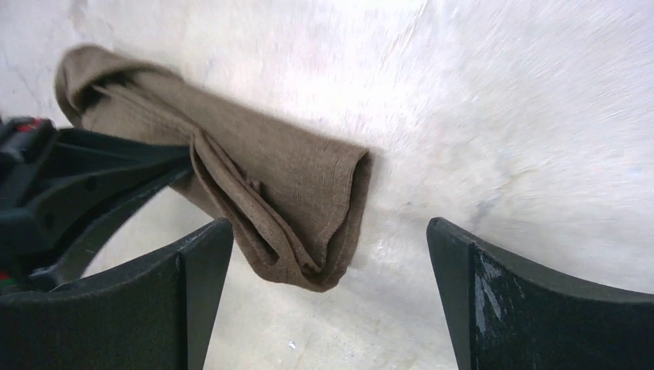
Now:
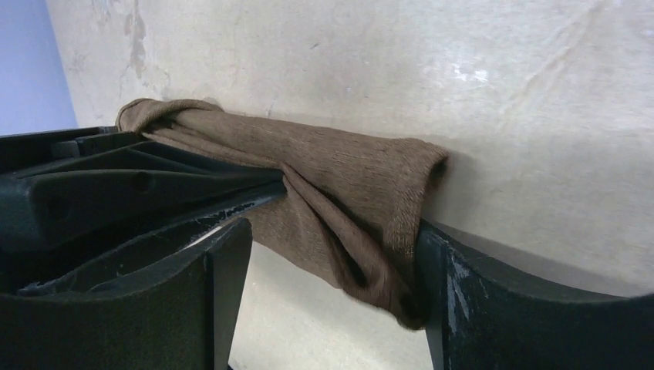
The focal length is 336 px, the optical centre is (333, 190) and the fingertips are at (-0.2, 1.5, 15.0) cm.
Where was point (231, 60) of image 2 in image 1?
[181, 18]
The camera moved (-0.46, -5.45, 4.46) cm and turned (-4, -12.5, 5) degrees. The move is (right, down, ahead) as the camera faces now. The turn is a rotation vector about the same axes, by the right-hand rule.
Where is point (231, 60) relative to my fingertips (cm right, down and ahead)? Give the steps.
Match in image 1: (181, 18)
Lens distortion: small
Without the rotation = (181, 18) rotated by (4, 12.5, -5) degrees = (244, 12)
Disparity in y = 12 - 60 = -48 px
Pixels from centre = 12 - 190 = -178 px
Depth = (focal length * move down - pixels from centre * move ahead) / disparity = (336 * (-5.45) - (-178) * 4.46) / (-48) = (-1831.2 - (-793.88)) / (-48) = -1037.32 / (-48) = 21.6 cm
Right of the camera = (x - centre x) * depth / focal length = (231 - 333) * 21.6 / 336 = -6.6 cm
Down from the camera = (y - centre y) * depth / focal length = (60 - 190) * 21.6 / 336 = -8.4 cm
From the fingertips = (right, down, depth) - fingertips = (-6.6, -8.4, 21.6) - (-0.2, 1.5, 15.0) = (-6.4, -9.9, 6.6) cm
Between the fingers? no
